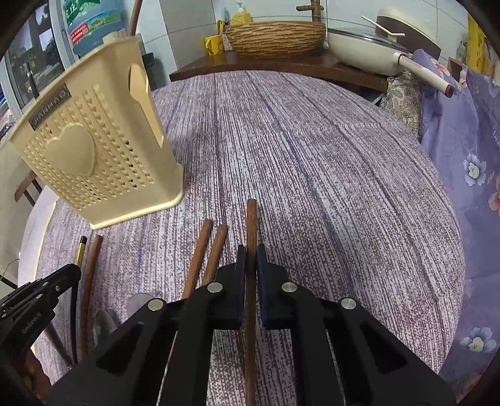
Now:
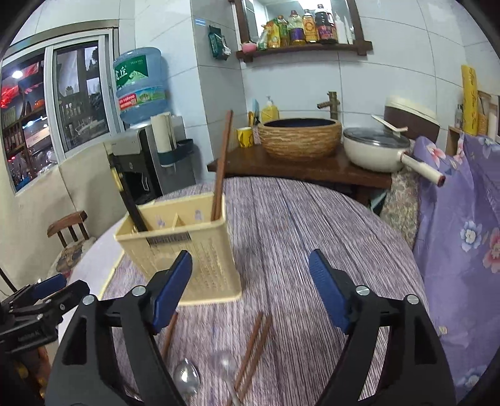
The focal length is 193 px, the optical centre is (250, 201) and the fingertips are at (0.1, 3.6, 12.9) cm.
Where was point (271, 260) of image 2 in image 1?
[229, 144]
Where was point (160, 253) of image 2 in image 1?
[45, 138]
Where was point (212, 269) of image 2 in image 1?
[117, 149]
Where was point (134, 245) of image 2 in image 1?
[22, 140]
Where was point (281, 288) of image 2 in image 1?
[244, 181]
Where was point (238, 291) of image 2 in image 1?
[176, 191]
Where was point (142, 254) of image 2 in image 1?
[33, 150]
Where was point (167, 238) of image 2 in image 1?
[46, 108]
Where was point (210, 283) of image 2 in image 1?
[125, 180]
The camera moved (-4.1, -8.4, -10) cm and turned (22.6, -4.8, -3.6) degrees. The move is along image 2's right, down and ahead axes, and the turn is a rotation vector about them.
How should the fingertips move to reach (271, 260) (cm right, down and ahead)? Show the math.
Same point in image 1: (229, 144)
Lens distortion: too large to triangulate
Depth: about 33.6 cm
Right of the camera: about 3.7 cm
Down from the camera: about 10.6 cm
Offset = (right, down, depth) - fingertips = (3.7, 10.6, 33.6) - (0.1, 3.6, 12.9) = (3.6, 7.0, 20.7) cm
Would the fingertips close on that exact spot? no
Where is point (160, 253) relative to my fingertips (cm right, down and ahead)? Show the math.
Same point in image 1: (45, 138)
Lens distortion: too large to triangulate
Depth: about 20.3 cm
Right of the camera: about -10.6 cm
Down from the camera: about 6.1 cm
Offset = (right, down, depth) - fingertips = (-10.6, 6.1, 20.3) - (0.1, 3.6, 12.9) = (-10.7, 2.5, 7.4) cm
Would the fingertips close on that exact spot? no
